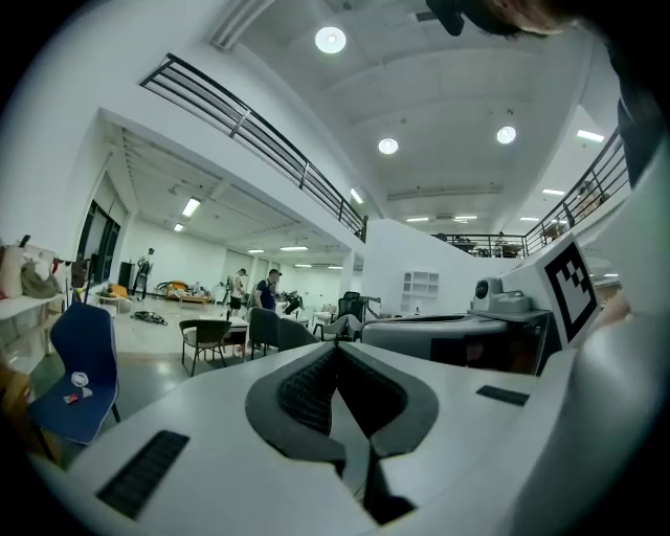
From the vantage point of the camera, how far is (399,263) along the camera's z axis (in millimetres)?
4684

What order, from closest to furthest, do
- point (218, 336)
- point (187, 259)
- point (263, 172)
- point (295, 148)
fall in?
point (218, 336) < point (263, 172) < point (295, 148) < point (187, 259)

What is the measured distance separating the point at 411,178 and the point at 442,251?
150.56 inches

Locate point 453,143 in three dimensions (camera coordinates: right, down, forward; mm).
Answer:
(3983, -3989, 3782)

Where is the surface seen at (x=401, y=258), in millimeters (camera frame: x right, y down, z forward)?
(2077, -156, 4697)

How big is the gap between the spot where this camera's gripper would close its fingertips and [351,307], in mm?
3131

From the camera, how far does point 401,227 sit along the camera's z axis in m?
4.938

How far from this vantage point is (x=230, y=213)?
3536 mm

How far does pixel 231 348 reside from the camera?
211.6 centimetres

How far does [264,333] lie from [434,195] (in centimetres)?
842.2

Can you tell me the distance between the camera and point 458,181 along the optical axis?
17.421 ft

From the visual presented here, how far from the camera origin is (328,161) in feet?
13.793

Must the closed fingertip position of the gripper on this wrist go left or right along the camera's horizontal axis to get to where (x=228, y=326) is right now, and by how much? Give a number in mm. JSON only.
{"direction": "left", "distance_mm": 1128}

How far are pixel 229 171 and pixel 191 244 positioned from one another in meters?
5.239

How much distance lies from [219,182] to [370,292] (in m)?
4.810

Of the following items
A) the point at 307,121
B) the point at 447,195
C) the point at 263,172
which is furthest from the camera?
the point at 447,195

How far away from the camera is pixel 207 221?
405.9 cm

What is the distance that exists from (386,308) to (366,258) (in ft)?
5.981

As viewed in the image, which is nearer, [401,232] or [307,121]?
[307,121]

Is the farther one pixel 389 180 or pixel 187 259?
pixel 389 180

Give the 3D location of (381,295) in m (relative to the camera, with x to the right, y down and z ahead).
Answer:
(1.451, 1.010, 4.719)

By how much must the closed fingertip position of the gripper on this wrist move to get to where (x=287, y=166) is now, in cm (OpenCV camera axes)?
(-99.0, -205.9, 282.6)

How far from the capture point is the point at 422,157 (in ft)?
15.643

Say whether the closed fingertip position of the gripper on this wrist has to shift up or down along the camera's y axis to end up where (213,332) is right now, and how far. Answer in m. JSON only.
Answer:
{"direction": "down", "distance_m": 0.635}

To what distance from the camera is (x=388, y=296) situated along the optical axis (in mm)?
4574

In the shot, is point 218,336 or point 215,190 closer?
point 218,336

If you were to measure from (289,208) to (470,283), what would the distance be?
4.920m
